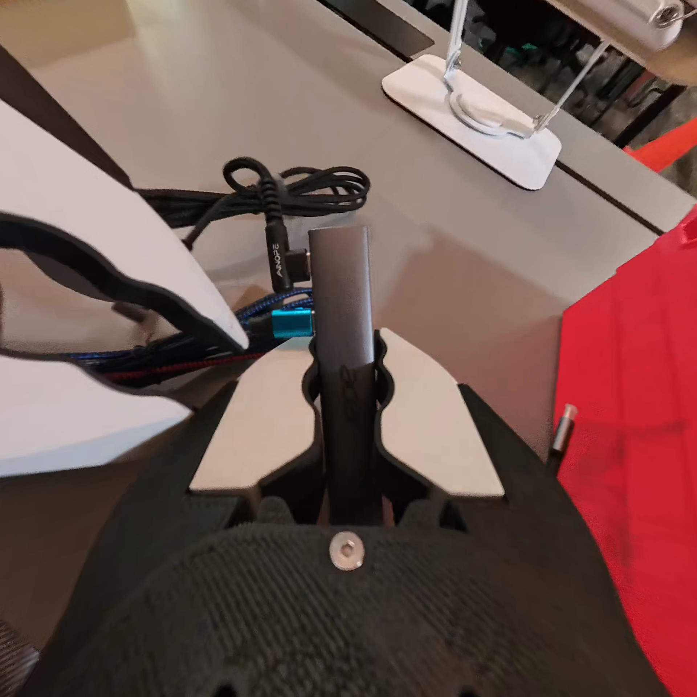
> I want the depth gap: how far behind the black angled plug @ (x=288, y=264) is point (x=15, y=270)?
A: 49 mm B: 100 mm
A
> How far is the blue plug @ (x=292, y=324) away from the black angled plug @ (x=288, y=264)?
23 mm
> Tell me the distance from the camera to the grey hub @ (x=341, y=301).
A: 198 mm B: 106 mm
B
